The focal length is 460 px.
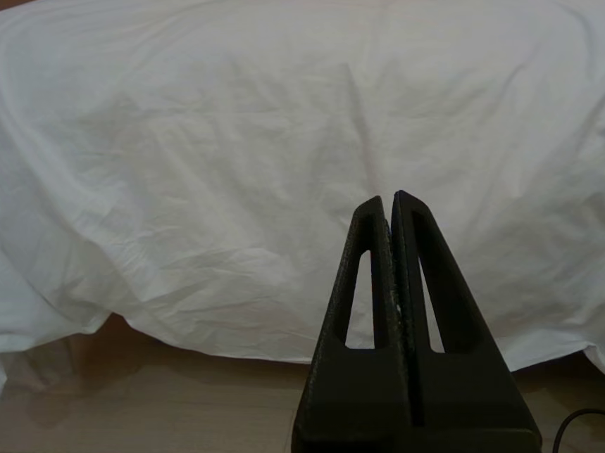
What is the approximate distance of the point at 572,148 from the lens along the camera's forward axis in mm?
440

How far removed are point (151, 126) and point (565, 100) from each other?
1.488 ft

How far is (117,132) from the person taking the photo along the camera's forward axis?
0.562 metres

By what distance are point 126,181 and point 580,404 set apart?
0.758m

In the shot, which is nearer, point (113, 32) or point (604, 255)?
point (604, 255)

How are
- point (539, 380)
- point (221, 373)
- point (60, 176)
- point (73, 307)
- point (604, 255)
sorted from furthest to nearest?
1. point (221, 373)
2. point (539, 380)
3. point (73, 307)
4. point (60, 176)
5. point (604, 255)

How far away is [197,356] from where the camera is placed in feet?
3.061

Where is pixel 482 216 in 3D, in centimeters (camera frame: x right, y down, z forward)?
(19.1, -1.1, 47.1)

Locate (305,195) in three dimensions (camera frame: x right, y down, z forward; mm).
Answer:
(5, -35, 526)

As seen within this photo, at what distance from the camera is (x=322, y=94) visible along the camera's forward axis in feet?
1.664

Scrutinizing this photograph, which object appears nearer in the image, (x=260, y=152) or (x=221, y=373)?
(x=260, y=152)

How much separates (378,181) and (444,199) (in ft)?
0.245

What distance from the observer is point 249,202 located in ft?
1.771

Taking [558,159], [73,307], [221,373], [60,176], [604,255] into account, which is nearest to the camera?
[558,159]

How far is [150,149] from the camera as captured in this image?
0.556m

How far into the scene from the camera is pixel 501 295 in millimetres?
510

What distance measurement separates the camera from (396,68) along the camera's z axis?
0.490 metres

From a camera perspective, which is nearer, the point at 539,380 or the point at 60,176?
the point at 60,176

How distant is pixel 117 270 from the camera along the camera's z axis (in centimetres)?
57.9

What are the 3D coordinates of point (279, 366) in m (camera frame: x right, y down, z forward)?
(-0.040, 0.266, 0.876)

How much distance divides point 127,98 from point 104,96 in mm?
29

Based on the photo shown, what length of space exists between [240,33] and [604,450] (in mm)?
779

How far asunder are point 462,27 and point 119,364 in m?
0.864
